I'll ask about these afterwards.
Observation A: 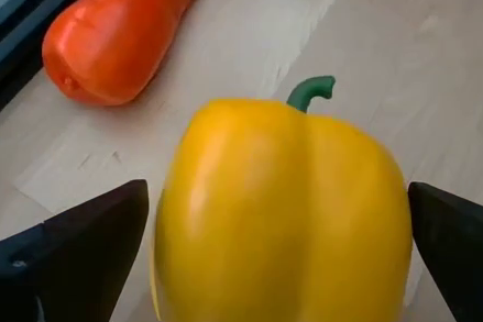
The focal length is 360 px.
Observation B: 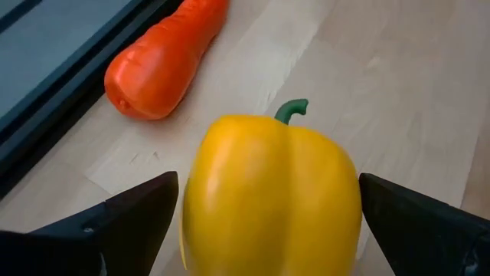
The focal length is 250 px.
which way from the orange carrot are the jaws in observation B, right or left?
right
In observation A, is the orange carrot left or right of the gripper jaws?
left
